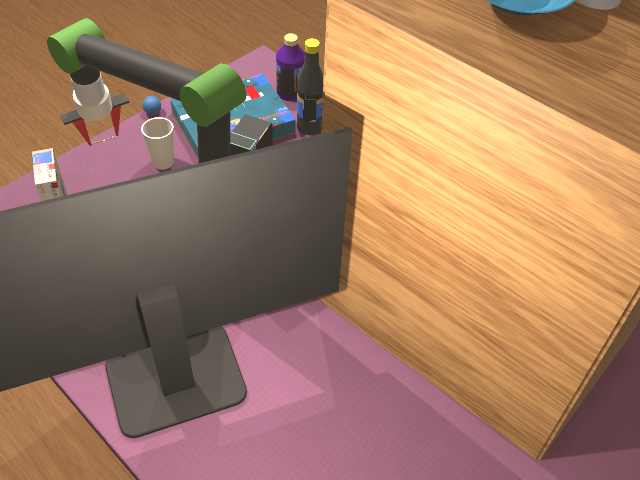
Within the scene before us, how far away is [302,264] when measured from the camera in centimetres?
121.9

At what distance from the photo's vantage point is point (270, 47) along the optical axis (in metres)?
3.47

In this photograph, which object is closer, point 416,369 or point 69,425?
point 416,369

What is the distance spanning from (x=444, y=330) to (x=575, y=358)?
0.772ft

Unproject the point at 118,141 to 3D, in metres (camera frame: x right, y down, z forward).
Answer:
(-0.453, -0.222, 1.721)

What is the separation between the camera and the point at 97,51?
1.27 m

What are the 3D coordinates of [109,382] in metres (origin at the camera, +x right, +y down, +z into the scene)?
(-0.365, 0.247, 1.326)

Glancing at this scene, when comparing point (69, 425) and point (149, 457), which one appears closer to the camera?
point (149, 457)

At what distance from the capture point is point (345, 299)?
54.77 inches

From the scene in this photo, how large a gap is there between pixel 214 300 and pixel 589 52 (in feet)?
2.14

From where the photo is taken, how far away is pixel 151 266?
1087 millimetres

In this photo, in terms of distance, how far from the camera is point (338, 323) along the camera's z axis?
1.43 metres

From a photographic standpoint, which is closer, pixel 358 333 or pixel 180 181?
pixel 180 181

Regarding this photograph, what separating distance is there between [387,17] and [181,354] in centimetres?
62.7

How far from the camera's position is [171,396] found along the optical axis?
1.31 meters

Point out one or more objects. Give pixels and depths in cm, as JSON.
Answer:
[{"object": "bottle", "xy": [289, 67], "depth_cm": 175.1}, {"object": "cup", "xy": [159, 141], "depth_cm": 159.4}]

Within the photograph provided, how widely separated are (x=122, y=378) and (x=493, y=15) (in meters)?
0.85

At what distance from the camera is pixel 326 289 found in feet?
4.26
